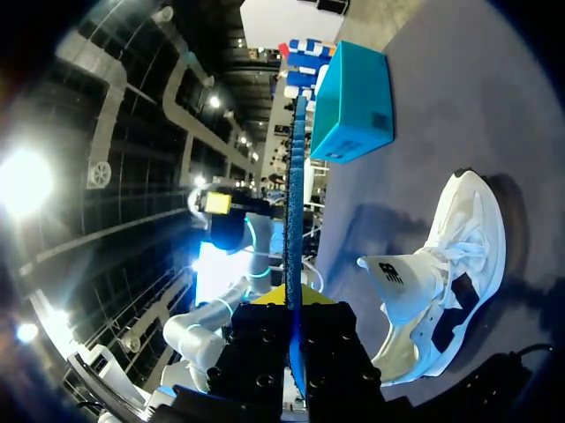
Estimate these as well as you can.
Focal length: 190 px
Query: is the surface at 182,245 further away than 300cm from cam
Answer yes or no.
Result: Yes.
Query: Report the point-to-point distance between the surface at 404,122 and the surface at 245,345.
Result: About 44.5cm.
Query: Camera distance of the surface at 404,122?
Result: About 31.5cm.
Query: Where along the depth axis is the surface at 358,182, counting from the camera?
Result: About 56.0cm.
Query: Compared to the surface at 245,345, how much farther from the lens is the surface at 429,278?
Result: About 6.5cm.
